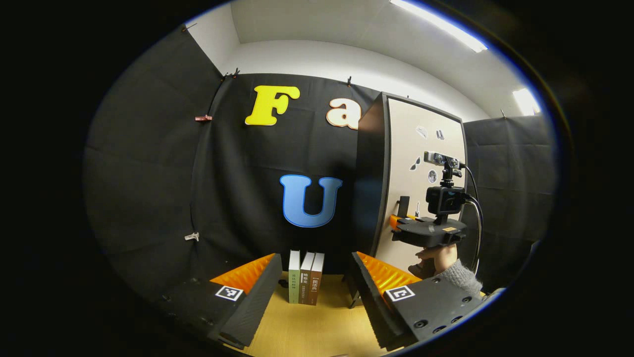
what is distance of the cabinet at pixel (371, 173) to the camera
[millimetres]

514 millimetres

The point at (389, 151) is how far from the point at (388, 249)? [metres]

0.336 metres

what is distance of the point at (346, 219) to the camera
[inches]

33.7 inches

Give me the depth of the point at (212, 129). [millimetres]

674 millimetres

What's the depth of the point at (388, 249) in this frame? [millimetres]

415 millimetres

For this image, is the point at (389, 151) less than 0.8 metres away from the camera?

yes

